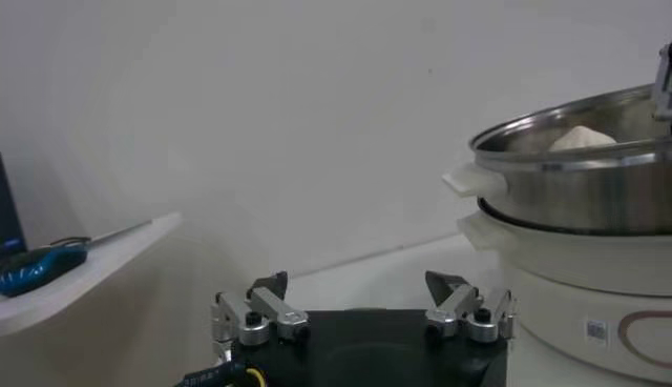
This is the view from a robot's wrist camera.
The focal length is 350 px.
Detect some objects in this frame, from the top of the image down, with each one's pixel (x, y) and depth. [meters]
1. white electric cooker: [574, 201], 0.277 m
2. black screen: [12, 240], 0.620 m

